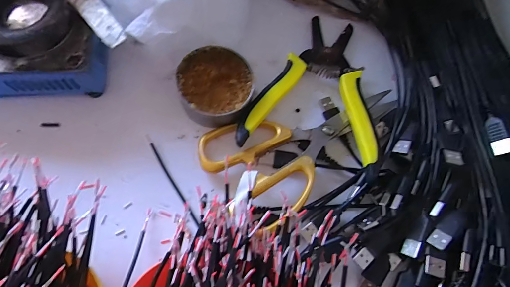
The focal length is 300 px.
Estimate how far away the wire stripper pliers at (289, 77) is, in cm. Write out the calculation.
Opposite edges: (313, 17), (369, 182)
Physical size across the view ≈ 15.3 cm
Size in pixels = √((369 − 313)² + (182 − 17)²) = 174 px
Distance from the camera = focal length × physical size / size in pixels = 300 × 15.3 / 174 = 26.4 cm
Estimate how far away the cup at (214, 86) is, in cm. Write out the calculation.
Opposite edges: (214, 45), (214, 127)
Physical size across the view ≈ 7.1 cm
Size in pixels = 127 − 45 = 82 px
Distance from the camera = focal length × physical size / size in pixels = 300 × 7.1 / 82 = 26.0 cm
